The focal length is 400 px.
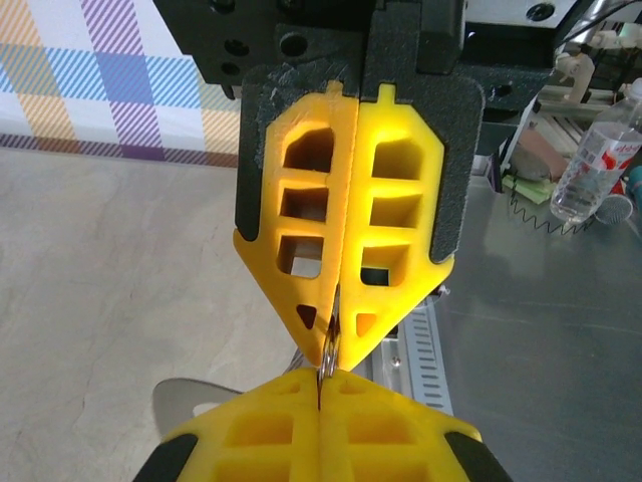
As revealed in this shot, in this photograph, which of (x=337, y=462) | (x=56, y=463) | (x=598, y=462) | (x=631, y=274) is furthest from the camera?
(x=631, y=274)

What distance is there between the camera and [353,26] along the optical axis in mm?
86

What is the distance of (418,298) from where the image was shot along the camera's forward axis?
0.091 metres

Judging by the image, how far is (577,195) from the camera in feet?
2.085

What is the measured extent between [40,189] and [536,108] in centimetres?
112.2

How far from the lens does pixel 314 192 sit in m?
0.088

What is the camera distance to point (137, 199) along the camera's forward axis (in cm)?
64.0

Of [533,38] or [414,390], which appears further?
[414,390]

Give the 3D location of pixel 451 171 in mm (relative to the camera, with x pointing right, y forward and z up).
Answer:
(29, 85, 15)

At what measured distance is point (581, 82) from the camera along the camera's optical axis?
1.033 meters

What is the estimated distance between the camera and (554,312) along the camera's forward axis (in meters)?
0.518

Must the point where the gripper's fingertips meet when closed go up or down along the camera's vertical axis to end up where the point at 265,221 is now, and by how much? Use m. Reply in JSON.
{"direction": "up", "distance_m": 0.040}

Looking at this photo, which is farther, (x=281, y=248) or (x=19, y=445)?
(x=19, y=445)

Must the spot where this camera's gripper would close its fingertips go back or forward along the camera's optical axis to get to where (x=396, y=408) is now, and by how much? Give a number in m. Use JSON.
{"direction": "back", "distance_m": 0.021}

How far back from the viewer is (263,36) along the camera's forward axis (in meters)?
0.096

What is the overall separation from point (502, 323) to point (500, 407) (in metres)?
0.117

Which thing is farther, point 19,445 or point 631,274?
point 631,274

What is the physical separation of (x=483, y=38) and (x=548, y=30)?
0.050 ft

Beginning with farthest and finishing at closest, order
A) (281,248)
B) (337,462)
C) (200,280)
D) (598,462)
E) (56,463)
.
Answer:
(200,280)
(598,462)
(56,463)
(281,248)
(337,462)

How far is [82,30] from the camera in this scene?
2.154ft

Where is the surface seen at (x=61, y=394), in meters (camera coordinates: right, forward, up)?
(-0.257, 0.395, -0.154)

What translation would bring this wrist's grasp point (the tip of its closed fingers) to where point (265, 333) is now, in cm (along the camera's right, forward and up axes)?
(-6.0, 37.3, -7.3)

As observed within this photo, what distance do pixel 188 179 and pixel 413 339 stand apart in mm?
466

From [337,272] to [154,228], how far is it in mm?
559

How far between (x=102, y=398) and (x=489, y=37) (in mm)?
445

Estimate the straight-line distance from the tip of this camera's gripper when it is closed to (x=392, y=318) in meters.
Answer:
0.024

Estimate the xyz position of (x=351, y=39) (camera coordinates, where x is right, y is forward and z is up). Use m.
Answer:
(0.008, 0.087, 0.045)
